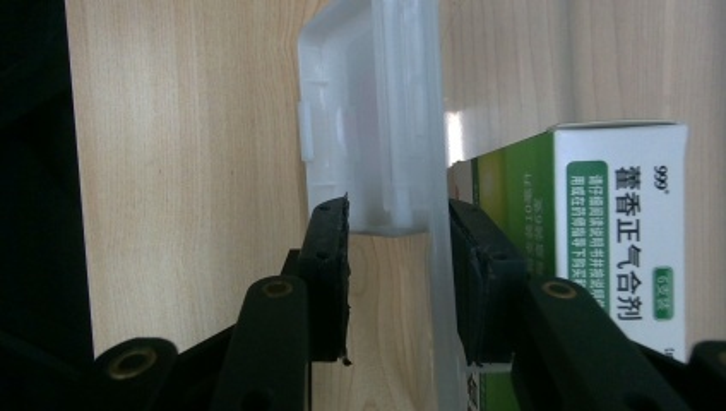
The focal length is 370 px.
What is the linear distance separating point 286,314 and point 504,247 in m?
0.044

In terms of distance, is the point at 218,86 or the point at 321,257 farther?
the point at 218,86

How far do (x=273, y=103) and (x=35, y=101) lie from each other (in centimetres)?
16.4

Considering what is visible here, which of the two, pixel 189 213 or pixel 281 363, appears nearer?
pixel 281 363

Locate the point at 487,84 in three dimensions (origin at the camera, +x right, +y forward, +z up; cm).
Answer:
(5.8, 17.3, 5.6)

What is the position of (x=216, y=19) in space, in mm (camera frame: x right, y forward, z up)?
(-69, 176, 88)

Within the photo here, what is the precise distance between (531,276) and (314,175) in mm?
117

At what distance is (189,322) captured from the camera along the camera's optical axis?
0.590 ft

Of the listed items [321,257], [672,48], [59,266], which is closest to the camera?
[321,257]

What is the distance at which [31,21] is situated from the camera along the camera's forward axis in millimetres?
225

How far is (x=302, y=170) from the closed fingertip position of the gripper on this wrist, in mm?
78

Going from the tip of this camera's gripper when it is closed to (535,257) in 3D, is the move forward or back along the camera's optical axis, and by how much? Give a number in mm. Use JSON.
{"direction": "back", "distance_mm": 35}

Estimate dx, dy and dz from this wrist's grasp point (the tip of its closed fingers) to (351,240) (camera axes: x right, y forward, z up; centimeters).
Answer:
(-1.4, 6.5, -1.0)

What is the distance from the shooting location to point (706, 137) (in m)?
0.172

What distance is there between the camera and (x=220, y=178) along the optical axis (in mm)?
178

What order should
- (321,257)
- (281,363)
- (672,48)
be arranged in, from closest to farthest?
(281,363) → (321,257) → (672,48)

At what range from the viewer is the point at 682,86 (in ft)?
0.562

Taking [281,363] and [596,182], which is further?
[596,182]

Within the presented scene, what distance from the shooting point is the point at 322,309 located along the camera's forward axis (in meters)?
0.077

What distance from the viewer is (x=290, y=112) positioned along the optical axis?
0.176 meters

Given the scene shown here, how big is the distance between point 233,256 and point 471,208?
0.410ft

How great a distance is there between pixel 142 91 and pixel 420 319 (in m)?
0.172

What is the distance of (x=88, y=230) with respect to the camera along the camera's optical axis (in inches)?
7.07

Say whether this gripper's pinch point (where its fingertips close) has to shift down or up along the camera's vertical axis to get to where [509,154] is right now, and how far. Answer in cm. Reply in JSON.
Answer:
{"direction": "up", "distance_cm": 2.1}

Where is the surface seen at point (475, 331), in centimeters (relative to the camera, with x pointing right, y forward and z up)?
(2.3, 7.6, -2.6)

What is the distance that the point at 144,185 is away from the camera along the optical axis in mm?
178

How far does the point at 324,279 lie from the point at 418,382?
12.9cm
